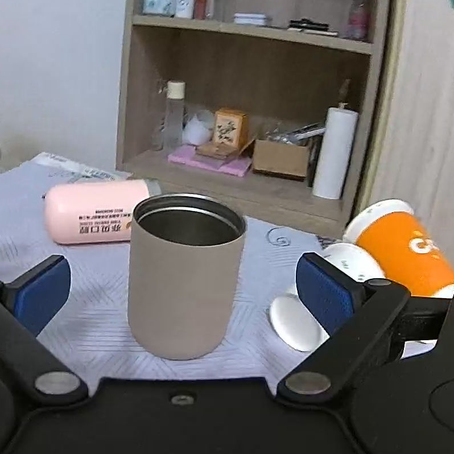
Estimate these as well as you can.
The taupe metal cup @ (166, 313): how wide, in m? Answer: That'd be about 0.07 metres.
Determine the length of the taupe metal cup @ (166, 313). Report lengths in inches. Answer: It measures roughly 5 inches.
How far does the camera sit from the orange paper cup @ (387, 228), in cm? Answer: 37 centimetres or so.
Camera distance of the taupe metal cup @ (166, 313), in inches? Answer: Somewhere near 10 inches.
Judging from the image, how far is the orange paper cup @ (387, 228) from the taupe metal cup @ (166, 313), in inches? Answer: approx 9 inches
